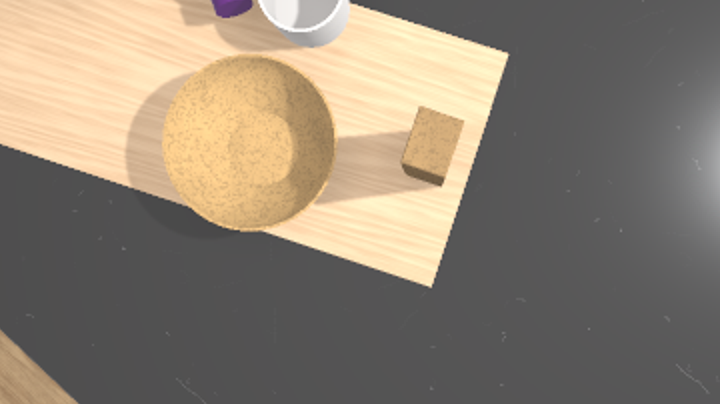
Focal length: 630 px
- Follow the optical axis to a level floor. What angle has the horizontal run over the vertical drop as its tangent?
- 6°
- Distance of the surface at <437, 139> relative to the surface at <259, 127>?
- 177 mm
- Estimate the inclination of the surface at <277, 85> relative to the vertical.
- 44°
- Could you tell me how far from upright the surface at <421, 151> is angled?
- 90°
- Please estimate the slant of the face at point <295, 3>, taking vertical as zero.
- 90°
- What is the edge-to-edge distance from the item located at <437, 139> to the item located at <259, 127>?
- 52 mm
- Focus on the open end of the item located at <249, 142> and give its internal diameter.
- 130 mm
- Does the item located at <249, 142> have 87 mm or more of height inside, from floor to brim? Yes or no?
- No
